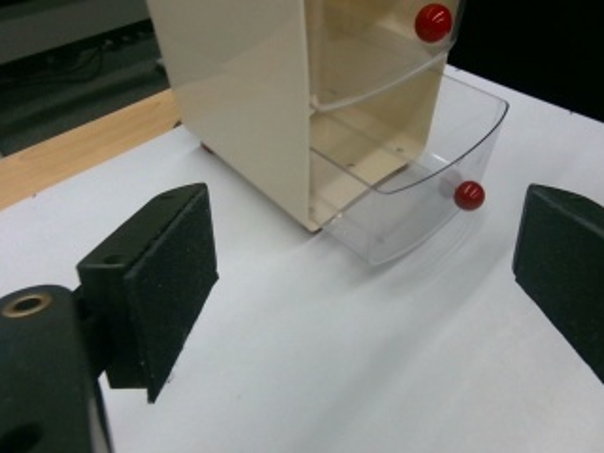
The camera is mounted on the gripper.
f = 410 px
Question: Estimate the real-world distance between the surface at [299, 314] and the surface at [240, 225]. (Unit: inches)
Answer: 3.3

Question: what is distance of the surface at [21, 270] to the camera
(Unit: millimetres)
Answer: 272

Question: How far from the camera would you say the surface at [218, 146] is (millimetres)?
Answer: 303

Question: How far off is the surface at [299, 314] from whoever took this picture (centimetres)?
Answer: 24.0

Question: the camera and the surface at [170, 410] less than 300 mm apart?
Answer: yes

